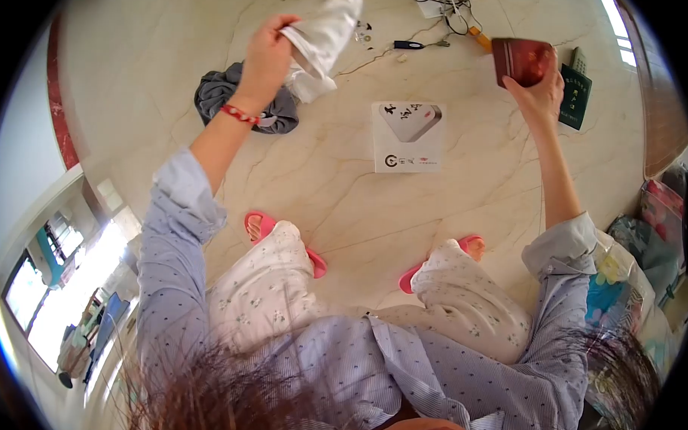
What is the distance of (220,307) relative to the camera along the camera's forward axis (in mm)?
203

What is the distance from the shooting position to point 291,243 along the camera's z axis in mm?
462

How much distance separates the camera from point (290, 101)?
37.9 centimetres

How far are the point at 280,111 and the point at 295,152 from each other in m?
0.101

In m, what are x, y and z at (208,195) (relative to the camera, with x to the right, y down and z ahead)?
(-0.150, -0.023, 0.229)

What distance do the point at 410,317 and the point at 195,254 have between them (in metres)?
0.326

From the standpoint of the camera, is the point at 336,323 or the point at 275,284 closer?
the point at 336,323

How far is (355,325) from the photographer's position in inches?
9.57

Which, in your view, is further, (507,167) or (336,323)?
(507,167)

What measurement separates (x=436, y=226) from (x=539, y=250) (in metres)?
0.281

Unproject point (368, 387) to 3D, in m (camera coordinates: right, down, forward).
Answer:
(0.022, 0.148, 0.160)

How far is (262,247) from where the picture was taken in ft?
1.137

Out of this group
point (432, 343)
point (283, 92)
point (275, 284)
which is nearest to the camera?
point (432, 343)

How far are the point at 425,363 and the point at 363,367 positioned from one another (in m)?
0.063

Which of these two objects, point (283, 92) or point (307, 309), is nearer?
point (307, 309)

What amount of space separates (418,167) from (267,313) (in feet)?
1.077

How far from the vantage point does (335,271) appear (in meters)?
0.645

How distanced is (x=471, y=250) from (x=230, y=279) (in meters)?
0.503

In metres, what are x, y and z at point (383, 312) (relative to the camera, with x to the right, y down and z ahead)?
(0.080, 0.199, 0.443)

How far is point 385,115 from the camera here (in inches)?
13.71

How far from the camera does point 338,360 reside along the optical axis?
187 millimetres

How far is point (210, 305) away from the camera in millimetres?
199

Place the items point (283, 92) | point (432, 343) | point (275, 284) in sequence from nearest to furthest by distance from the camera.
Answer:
point (432, 343)
point (275, 284)
point (283, 92)
